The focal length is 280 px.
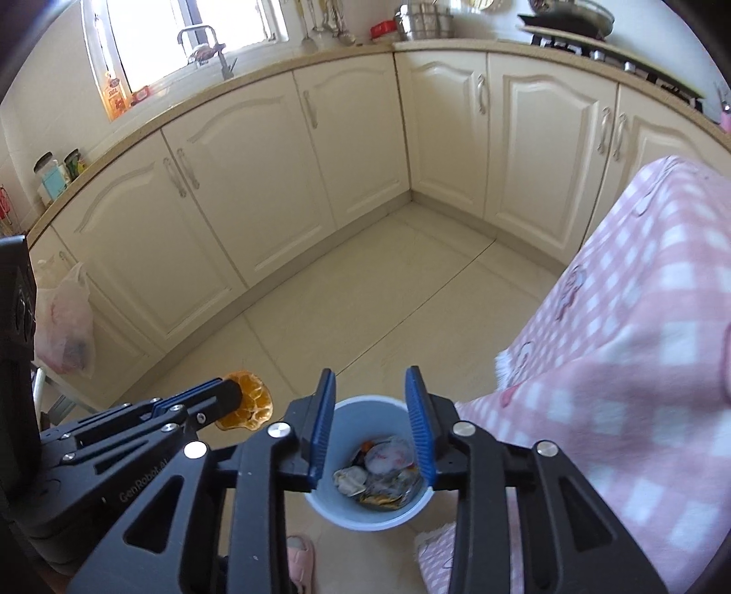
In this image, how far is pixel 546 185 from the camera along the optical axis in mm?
711

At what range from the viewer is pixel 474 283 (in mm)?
950

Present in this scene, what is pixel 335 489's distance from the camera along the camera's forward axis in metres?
0.510

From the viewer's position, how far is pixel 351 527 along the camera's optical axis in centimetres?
34.6

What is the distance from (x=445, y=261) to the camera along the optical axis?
3.401 ft

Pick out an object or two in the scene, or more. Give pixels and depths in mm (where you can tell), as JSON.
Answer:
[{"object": "plastic bag", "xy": [64, 329]}, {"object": "pink checked tablecloth", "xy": [640, 343]}, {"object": "pink slipper", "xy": [299, 562]}, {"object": "pale blue bin", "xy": [366, 519], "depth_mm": 399}, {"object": "peel", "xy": [249, 405], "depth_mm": 150}, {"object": "pale paper cup", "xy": [389, 457], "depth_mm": 582}]

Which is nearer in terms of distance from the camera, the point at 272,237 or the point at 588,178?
the point at 588,178

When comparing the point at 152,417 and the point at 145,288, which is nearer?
the point at 152,417

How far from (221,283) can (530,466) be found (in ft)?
3.372

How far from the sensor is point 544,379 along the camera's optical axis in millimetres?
104

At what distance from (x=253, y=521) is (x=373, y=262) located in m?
1.069

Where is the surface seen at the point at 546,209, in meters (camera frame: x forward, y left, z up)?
(0.773, -0.598, 0.322)

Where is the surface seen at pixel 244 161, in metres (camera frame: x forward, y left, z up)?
(0.717, 0.377, 0.440)

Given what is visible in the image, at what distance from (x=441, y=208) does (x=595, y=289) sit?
1141 mm

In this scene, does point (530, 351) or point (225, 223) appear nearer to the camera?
point (530, 351)

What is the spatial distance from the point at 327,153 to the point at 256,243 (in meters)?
0.408

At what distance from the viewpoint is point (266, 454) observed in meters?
0.066

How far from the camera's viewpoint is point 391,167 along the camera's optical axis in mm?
1119
